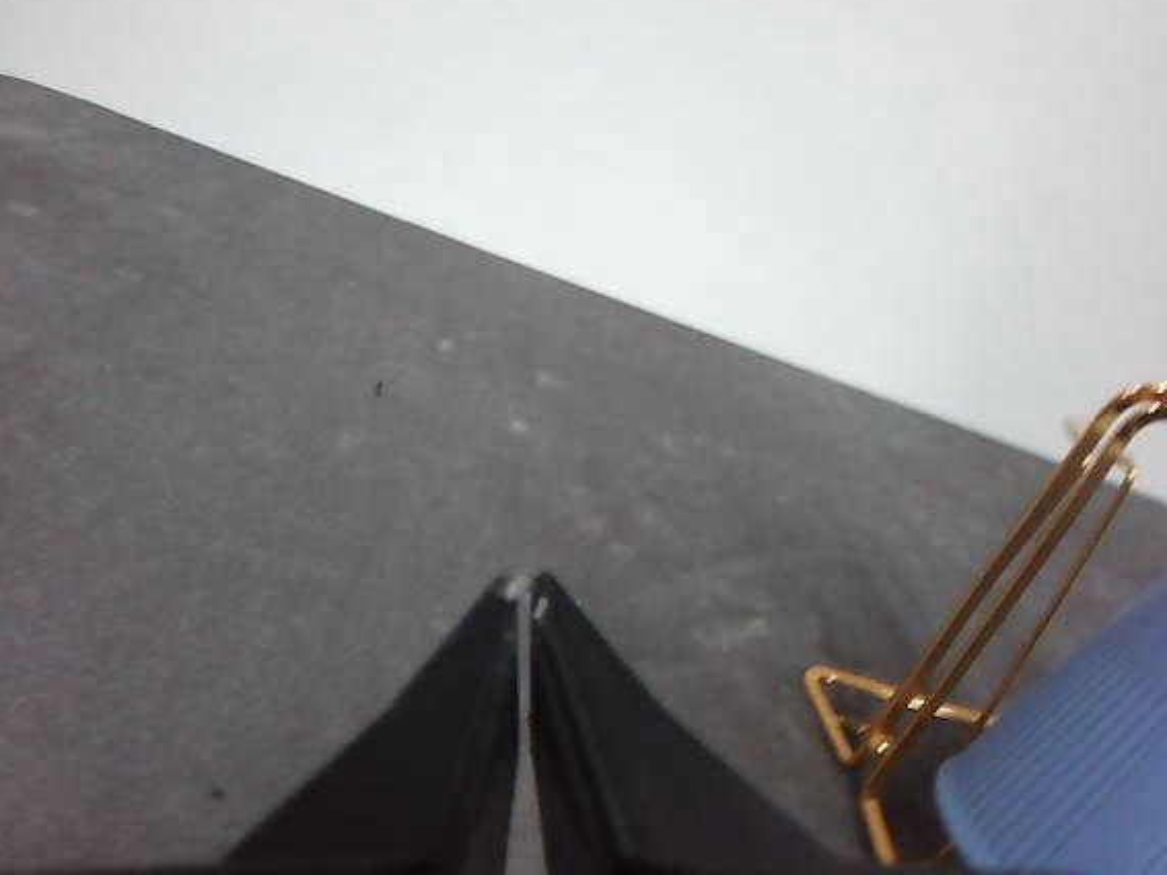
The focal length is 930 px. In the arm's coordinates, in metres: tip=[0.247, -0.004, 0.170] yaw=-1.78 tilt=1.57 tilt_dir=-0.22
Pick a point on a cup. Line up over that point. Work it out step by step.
Cup: at (1077, 771)
Spot straight below the gripper: below the picture
Error right in the picture: about 0.187 m
Error up in the picture: about 0.100 m
Picture right, in the arm's axes = (cos(yaw), sin(yaw)) = (cos(-1.78), sin(-1.78)) = (-0.208, -0.978)
Picture up, in the arm's axes = (-sin(yaw), cos(yaw)) = (0.978, -0.208)
Move = error right * picture right + error up * picture up = 0.187 * (-0.208, -0.978) + 0.100 * (0.978, -0.208) = (0.059, -0.204) m
Goal = tip + move = (0.247, -0.004) + (0.059, -0.204) = (0.306, -0.208) m
Distance to move = sqrt(0.059^2 + (-0.204)^2) = 0.212 m
Lined up before the move (within 0.02 m)? 0.212 >= 0.02, so no
